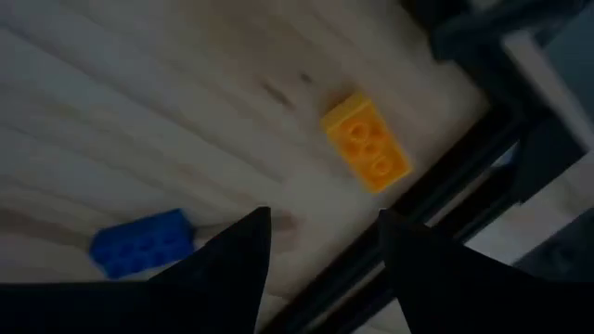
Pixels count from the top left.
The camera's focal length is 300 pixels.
How far should I advance the hand so its fingertips are level with the blue brick at (135, 246)? Report lengths in inches. Leave out the unit. -> 3.2
How far does the TCP still need to travel forward to reach the level of the yellow-orange brick at (354, 124)? Report lengths in inches. Leave out the unit. -> 3.4
How far vertically does the yellow-orange brick at (354, 124) sit from the gripper's forward line, in the gripper's own frame? Report lengths in inches. -> 0.6 up
Give me the side offset to the yellow-orange brick at (354, 124), measured from the fingertips. Report lengths in inches. -> 0.9 right
